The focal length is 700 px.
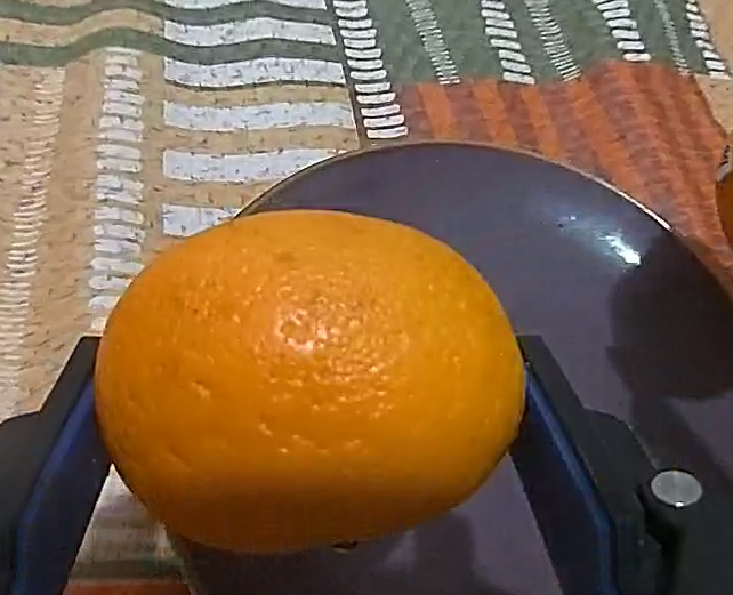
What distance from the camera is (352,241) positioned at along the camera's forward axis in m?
0.09

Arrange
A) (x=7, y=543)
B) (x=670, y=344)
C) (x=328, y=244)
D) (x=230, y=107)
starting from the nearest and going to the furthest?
(x=7, y=543)
(x=328, y=244)
(x=670, y=344)
(x=230, y=107)

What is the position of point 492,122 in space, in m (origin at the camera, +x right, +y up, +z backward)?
(0.052, 0.070, -0.277)

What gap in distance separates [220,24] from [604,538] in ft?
0.87

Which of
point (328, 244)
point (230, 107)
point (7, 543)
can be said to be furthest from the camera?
point (230, 107)

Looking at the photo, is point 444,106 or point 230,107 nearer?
point 230,107

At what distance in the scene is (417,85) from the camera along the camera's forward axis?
28.3 cm

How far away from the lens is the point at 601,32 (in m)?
0.30

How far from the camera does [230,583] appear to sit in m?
0.15

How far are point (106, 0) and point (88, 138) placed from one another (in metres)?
0.08

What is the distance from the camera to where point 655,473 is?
8.1 centimetres

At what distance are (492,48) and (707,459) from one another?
0.20 m

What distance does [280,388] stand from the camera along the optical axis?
0.265 ft

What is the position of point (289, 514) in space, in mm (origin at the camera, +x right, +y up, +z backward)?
(-9, -28, -86)

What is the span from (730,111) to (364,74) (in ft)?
0.62

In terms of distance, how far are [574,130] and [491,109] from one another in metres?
0.04

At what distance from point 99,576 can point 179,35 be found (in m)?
0.21

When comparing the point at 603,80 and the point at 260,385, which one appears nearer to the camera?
the point at 260,385

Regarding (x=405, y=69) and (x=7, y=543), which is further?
(x=405, y=69)

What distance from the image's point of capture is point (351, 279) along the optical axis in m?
0.09

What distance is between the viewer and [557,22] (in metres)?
0.32

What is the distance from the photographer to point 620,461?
84 mm

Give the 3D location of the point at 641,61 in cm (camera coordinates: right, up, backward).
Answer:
(13.1, 10.6, -29.9)
